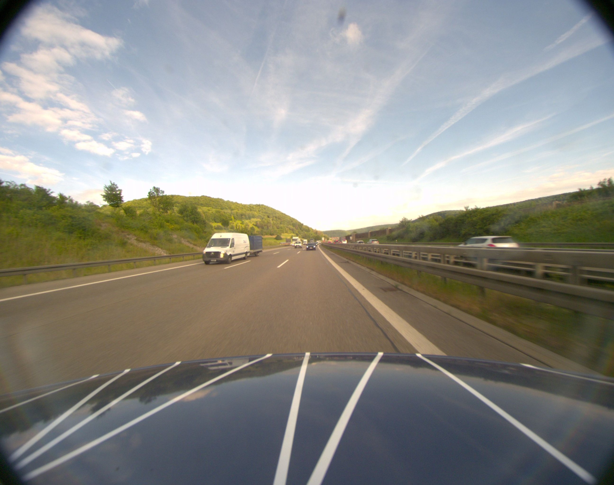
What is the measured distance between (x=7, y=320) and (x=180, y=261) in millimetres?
17825

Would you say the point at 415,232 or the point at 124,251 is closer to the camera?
the point at 124,251

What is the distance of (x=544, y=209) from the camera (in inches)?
1078

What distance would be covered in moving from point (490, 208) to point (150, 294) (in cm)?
4108

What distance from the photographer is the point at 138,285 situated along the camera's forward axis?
936 cm

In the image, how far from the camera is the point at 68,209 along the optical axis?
20.1m

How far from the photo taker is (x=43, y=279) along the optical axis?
12.0 metres

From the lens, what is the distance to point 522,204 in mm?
33191

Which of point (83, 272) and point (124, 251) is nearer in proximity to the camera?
point (83, 272)

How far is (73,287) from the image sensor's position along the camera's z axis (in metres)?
9.26

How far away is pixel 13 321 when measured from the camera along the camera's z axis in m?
5.10

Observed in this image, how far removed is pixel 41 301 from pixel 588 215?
39.1m

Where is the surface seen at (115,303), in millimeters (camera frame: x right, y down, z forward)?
(-5720, 1742, 6409)

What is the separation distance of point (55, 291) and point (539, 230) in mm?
39529

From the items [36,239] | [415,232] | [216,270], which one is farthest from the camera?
[415,232]

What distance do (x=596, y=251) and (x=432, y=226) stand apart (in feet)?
97.7

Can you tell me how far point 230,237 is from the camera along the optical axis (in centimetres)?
1792

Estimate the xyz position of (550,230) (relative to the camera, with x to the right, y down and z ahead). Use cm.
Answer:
(2609, -158, 2317)

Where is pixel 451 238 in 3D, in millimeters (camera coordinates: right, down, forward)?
(25799, -1107, 38763)

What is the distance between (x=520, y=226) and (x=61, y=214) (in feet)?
161

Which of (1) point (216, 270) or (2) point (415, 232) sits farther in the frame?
(2) point (415, 232)

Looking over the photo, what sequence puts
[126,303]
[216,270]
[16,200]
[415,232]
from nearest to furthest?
[126,303] < [216,270] < [16,200] < [415,232]

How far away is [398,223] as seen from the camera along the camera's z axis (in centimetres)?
7594
